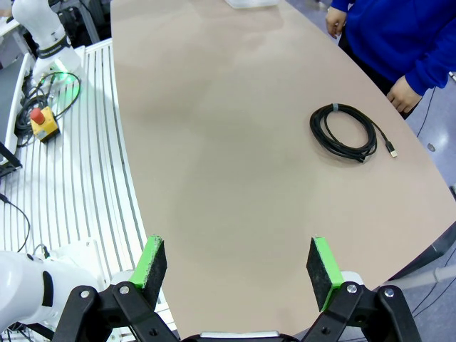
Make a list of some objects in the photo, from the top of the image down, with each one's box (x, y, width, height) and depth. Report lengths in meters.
- coiled black cable: [15, 71, 66, 76], 0.708 m
- coiled black cable: [310, 103, 87, 59], 0.462 m

